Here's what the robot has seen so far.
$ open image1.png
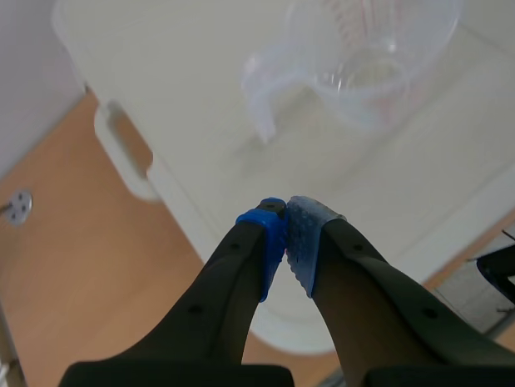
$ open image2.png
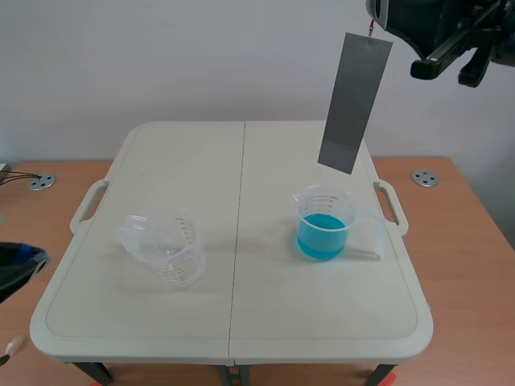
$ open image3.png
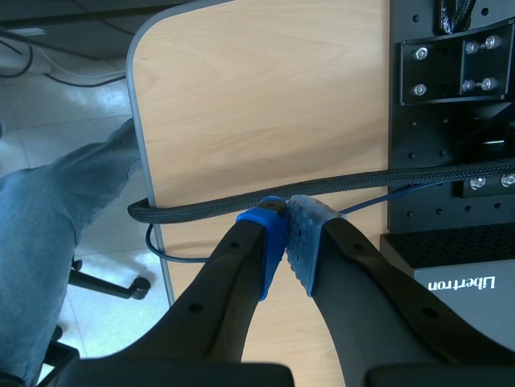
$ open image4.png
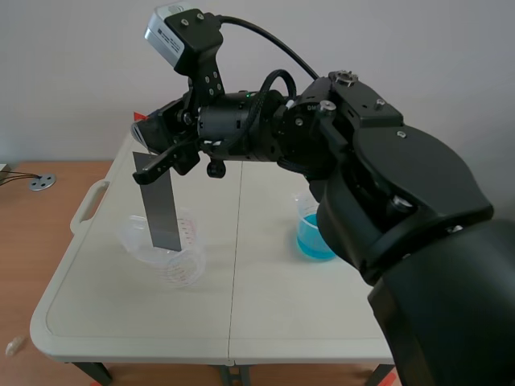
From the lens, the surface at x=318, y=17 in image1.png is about 29.2 cm away.
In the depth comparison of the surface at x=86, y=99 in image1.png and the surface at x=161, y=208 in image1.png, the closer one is the surface at x=161, y=208 in image1.png.
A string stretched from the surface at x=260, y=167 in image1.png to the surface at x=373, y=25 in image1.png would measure 15.2 cm.
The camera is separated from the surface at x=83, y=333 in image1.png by 53.9 cm.
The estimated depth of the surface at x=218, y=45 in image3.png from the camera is 29.7 cm.
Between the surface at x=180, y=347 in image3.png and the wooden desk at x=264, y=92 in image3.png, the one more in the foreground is the surface at x=180, y=347 in image3.png.
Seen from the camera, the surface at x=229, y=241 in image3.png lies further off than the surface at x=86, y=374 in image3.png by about 5.1 cm.
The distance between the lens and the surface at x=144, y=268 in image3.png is 121.8 cm.
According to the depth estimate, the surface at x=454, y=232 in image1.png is 21.2 cm from the camera.
